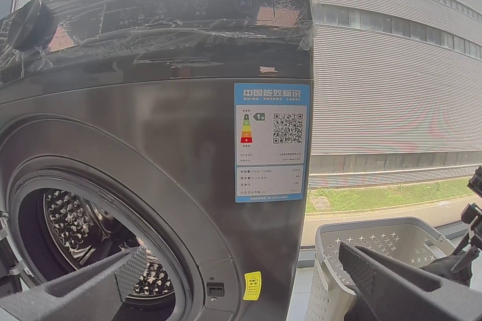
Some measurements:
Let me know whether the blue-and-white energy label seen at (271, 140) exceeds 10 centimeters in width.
No.
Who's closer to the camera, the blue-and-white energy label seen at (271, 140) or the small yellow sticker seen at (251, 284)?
The blue-and-white energy label.
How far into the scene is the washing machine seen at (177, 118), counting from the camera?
About 6.8 inches.
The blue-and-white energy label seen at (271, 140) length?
About 4.3 inches.
